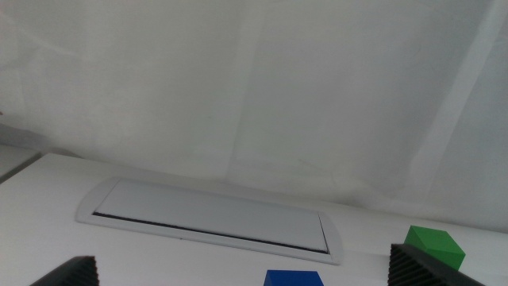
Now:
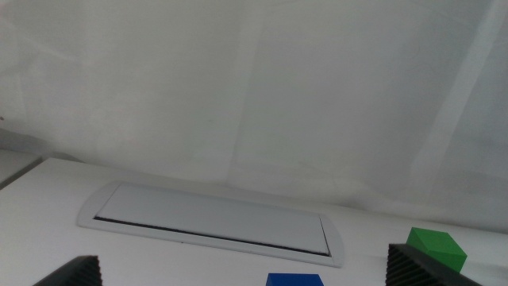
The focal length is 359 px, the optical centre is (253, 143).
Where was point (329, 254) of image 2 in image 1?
[328, 252]
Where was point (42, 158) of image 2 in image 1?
[41, 153]
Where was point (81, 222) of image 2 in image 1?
[80, 217]
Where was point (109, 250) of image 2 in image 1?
[108, 247]
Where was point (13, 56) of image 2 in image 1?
[13, 51]
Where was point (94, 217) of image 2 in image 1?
[93, 212]
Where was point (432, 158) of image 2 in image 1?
[432, 157]
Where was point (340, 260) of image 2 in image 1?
[338, 257]
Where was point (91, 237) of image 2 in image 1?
[90, 232]
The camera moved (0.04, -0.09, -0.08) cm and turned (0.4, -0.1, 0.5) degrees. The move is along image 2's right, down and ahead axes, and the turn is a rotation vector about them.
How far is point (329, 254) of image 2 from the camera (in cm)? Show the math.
Match in image 1: (328, 252)
Lens distortion: small
Without the rotation = (328, 252) rotated by (-0.4, 0.1, -0.5) degrees = (330, 254)
Disparity in x = 330 - 329 = 1 px, too small to triangulate
Depth ≈ 46.5 cm
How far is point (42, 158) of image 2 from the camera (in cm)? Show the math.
Match in image 1: (41, 153)
Lens distortion: small
Without the rotation = (41, 153) rotated by (-0.4, 0.1, -0.5) degrees = (42, 157)
Disparity in y = 157 - 158 = -1 px, too small to triangulate
Depth ≈ 57.8 cm
